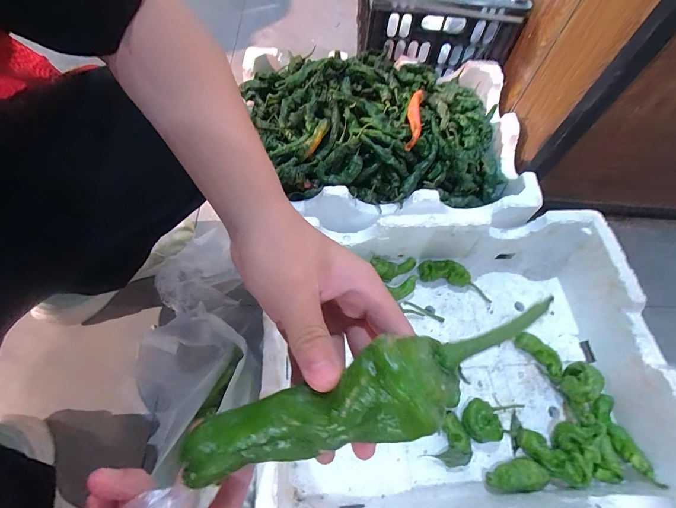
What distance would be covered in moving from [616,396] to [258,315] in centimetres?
63.0

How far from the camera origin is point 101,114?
0.360m

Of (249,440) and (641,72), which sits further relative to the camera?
(641,72)

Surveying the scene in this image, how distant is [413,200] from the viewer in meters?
0.600

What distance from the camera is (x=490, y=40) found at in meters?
0.744

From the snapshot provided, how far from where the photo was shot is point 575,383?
54.2 centimetres

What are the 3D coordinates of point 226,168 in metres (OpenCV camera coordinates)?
(-0.076, -0.058, 0.230)

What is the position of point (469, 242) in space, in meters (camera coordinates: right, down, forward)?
(0.248, -0.022, 0.636)

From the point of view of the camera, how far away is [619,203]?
76.8 centimetres

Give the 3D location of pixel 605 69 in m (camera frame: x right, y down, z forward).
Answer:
(0.399, -0.275, 0.502)

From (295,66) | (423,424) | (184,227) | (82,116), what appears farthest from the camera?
(295,66)

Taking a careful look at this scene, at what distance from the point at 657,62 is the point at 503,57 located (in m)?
0.354

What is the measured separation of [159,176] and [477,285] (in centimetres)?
57.9

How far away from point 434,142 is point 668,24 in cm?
33.3

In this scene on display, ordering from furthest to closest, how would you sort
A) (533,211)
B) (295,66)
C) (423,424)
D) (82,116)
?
(295,66) → (533,211) → (82,116) → (423,424)

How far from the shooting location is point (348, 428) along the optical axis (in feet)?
0.498

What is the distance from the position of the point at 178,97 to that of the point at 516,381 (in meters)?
0.648

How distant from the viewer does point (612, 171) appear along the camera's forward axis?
68.6 centimetres

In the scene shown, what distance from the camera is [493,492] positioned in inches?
19.83

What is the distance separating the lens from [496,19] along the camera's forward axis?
697mm

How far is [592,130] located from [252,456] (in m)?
0.672

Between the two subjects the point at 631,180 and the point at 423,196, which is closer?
the point at 423,196

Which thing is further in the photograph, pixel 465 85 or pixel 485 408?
pixel 465 85
